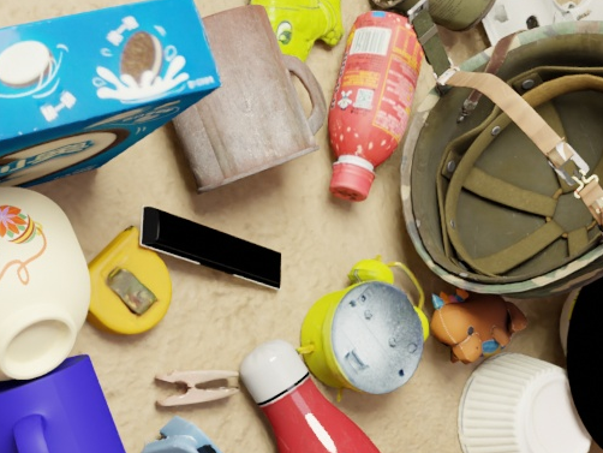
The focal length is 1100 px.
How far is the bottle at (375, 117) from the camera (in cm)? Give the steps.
Opposite edges: (394, 12), (348, 201)
True size ≈ 14.6 cm
Size in the image = √((394 - 348)² + (201 - 12)²) = 195 px
Depth = focal length · true size / size in the image = 1100 · 14.6 / 195 = 82.4 cm
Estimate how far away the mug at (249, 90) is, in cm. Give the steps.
Opposite edges: (209, 15), (270, 168)
True size ≈ 11.3 cm
Size in the image = √((270 - 209)² + (168 - 15)²) = 165 px
Depth = focal length · true size / size in the image = 1100 · 11.3 / 165 = 75.3 cm
